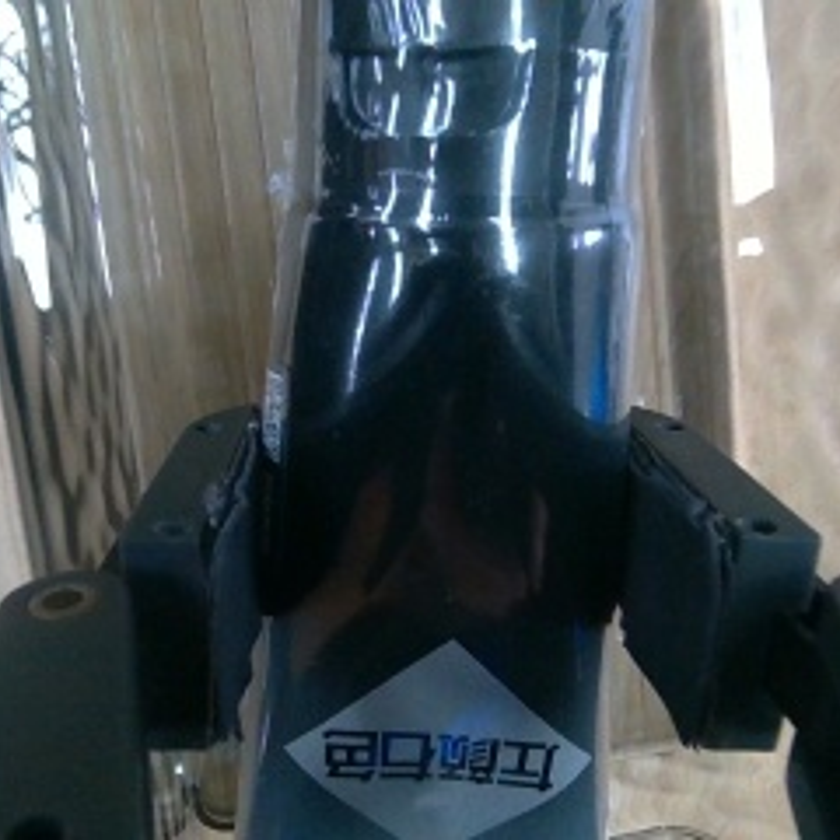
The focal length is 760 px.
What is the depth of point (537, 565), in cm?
8.0
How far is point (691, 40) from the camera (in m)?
0.178
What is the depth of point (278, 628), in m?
0.086
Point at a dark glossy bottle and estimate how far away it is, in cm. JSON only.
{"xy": [456, 302], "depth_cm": 7.7}
